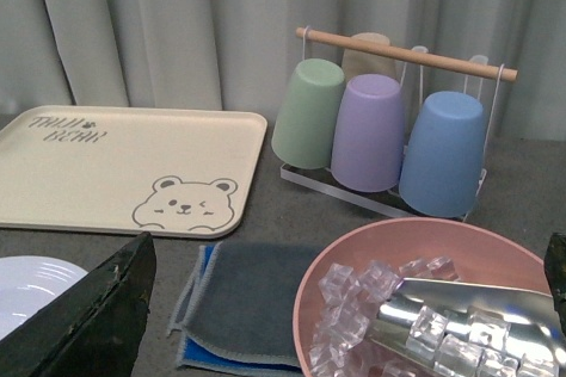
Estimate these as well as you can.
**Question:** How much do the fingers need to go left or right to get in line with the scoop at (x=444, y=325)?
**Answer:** 8.7 cm to the right

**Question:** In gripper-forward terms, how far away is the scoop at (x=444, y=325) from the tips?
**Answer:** 13.5 cm

